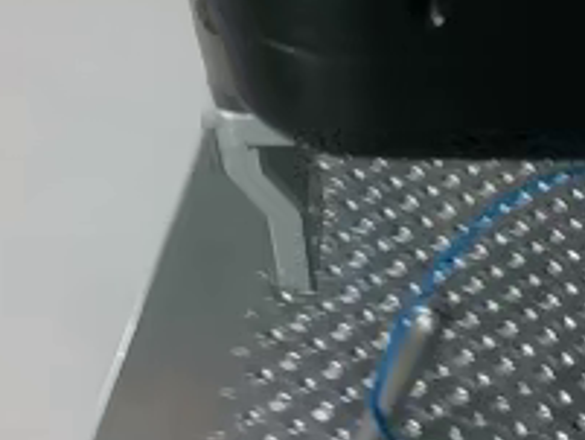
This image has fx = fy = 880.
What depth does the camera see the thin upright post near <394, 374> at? I'd estimate 11.4 in.
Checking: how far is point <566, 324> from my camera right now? 17.0 in from the camera.
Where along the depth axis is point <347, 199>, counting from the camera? Depth: 17.9 in.
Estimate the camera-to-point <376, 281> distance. I'd estimate 17.1 in.
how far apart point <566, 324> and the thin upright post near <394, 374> Looks like 6.9 in.
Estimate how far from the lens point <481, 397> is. I'd estimate 15.9 in.
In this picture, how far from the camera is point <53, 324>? Around 16.2 in.
